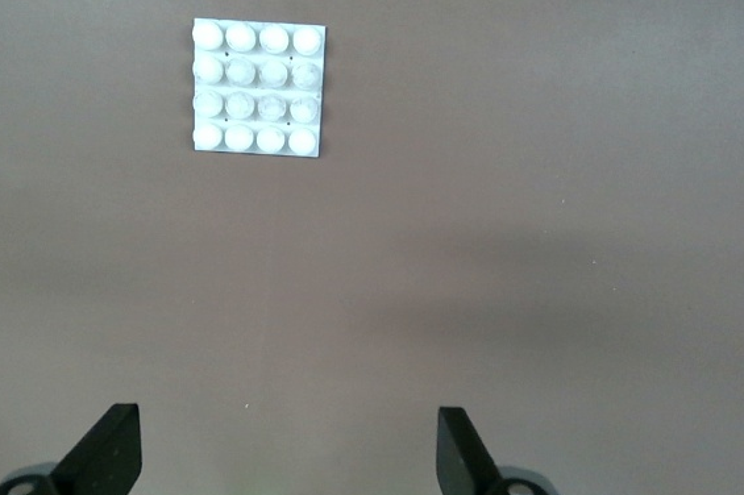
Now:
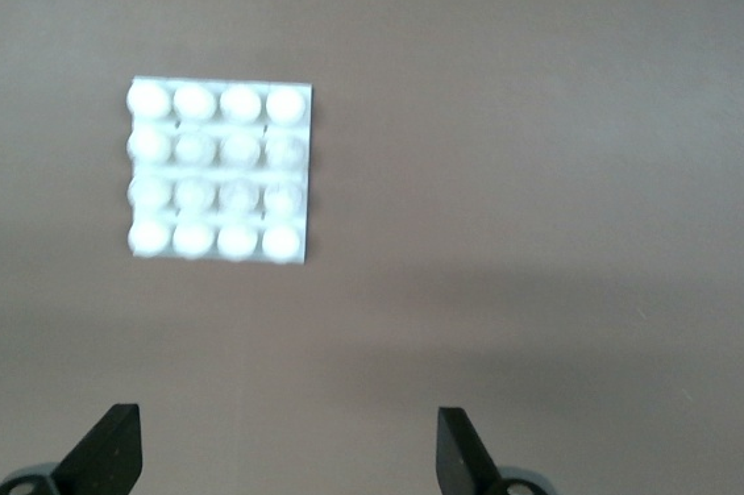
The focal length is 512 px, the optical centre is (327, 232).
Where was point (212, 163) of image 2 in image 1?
[253, 83]
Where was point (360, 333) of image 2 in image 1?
[358, 210]
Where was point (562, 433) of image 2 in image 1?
[502, 286]
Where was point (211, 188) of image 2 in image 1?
[252, 102]
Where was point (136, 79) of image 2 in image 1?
[196, 20]
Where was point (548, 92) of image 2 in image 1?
[500, 33]
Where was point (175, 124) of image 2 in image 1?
[225, 53]
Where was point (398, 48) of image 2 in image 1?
out of view
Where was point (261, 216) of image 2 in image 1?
[287, 122]
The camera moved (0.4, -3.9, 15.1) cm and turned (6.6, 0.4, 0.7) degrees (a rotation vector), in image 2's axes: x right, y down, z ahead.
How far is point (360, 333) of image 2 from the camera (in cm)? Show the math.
In image 1: (358, 210)
Lens distortion: small
Without the rotation = (358, 210) rotated by (-6.6, -0.4, -0.7) degrees = (355, 269)
Parallax in y = 269 - 333 = -64 px
Pixels from centre = 269 - 232 = 37 px
Depth = (focal length * move down - pixels from centre * move ahead) / parallax = (512 * (-3.9) - 37 * 15.1) / (-64) = (-1996.8 - 558.7) / (-64) = -2555.5 / (-64) = 39.9 cm
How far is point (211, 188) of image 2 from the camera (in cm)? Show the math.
In image 1: (252, 102)
Lens distortion: small
Without the rotation = (252, 102) rotated by (-6.6, -0.4, -0.7) degrees = (249, 164)
Parallax in x = 249 - 211 = 38 px
Pixels from centre = 249 - 327 = -78 px
Depth = (focal length * move right - pixels from centre * move ahead) / parallax = (512 * 0.4 - (-78) * 15.1) / 38 = (204.8 - (-1177.8)) / 38 = 1382.6 / 38 = 36.4 cm
